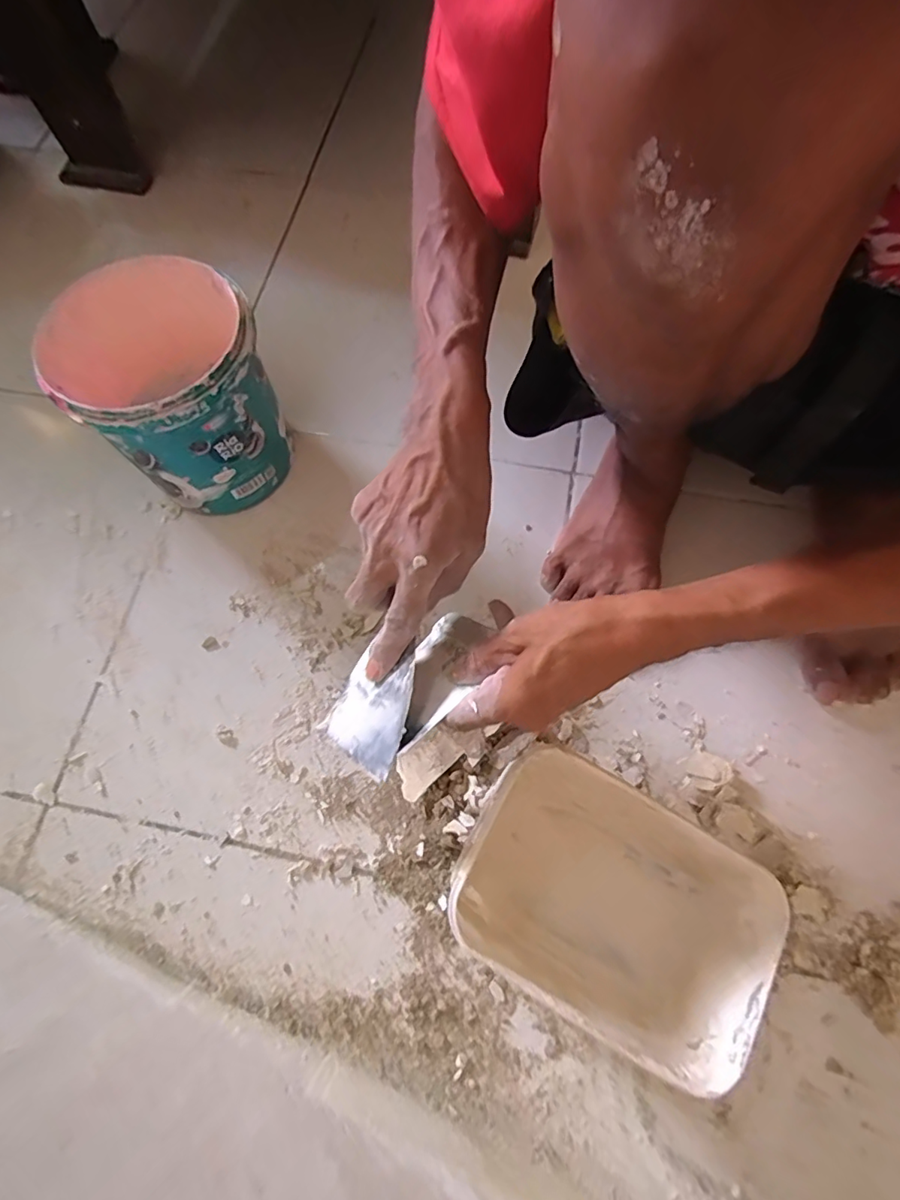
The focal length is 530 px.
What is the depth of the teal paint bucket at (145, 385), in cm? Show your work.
Edge pixels: (57, 296), (285, 479)
Physical size ≈ 26.0 cm
Apparent size = sqrt((285 - 57)^2 + (479 - 296)^2) = 292 px
Distance from the camera = focal length * physical size / apparent size = 530 * 26.0 / 292 = 47.2 cm
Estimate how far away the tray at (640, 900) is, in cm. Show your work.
Edge pixels: (471, 831), (765, 1011)
Physical size ≈ 23.9 cm
Apparent size = sqrt((765 - 471)^2 + (1011 - 831)^2) = 345 px
Distance from the camera = focal length * physical size / apparent size = 530 * 23.9 / 345 = 36.7 cm
